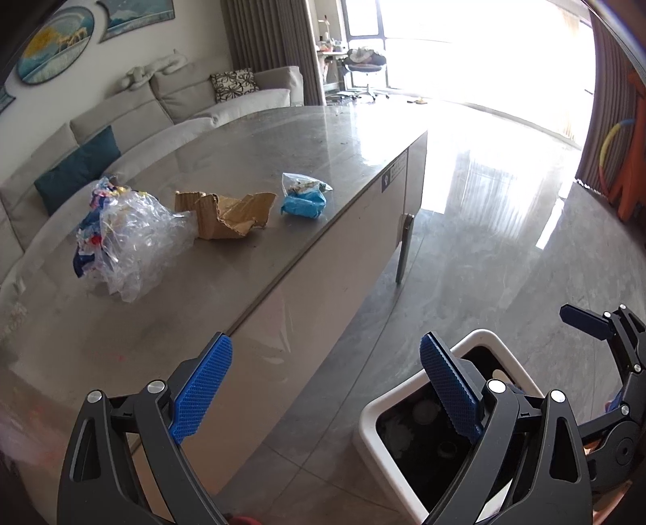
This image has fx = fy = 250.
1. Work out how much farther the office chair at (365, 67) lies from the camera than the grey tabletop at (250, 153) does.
Roughly 1888 mm
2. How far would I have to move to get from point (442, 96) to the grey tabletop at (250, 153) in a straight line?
Roughly 3676 mm
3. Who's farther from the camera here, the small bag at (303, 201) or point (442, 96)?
Point (442, 96)
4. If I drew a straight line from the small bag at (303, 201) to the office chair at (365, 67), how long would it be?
Roughly 3249 mm
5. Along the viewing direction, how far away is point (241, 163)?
Roughly 382 mm
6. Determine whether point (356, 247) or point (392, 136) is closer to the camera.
Point (356, 247)
